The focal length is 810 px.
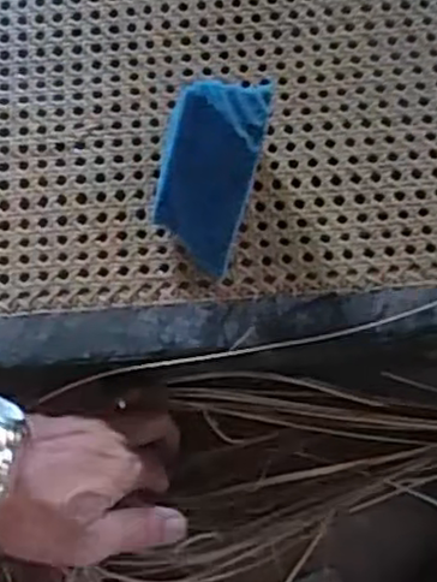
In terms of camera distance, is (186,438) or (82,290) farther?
(186,438)

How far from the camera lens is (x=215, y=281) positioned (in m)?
0.49

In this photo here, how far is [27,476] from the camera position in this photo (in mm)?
438

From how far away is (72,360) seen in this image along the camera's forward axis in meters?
0.48

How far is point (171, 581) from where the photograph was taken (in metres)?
0.52

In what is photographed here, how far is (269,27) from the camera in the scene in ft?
1.78

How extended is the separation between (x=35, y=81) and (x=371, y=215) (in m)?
0.24

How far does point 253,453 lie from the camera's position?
0.57 m

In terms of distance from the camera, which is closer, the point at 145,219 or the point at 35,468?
the point at 35,468

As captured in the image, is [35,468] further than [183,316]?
No

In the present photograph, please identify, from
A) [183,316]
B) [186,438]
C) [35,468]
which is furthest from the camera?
[186,438]

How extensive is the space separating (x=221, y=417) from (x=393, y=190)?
0.20 meters

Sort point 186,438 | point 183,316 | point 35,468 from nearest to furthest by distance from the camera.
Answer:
point 35,468, point 183,316, point 186,438

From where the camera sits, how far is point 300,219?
0.51 meters

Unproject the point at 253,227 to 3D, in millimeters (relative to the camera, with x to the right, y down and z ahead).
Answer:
(22, -40, 505)

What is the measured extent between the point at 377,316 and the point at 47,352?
0.20m

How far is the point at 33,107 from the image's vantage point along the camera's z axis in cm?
52.3

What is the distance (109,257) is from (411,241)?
186mm

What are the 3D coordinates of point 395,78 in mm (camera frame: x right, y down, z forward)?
(116, -140, 533)

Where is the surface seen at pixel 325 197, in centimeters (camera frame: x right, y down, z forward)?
(6.7, -5.9, 51.3)

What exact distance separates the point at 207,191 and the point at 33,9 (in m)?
0.20

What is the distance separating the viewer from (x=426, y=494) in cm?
57.2

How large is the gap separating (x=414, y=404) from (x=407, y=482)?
53mm
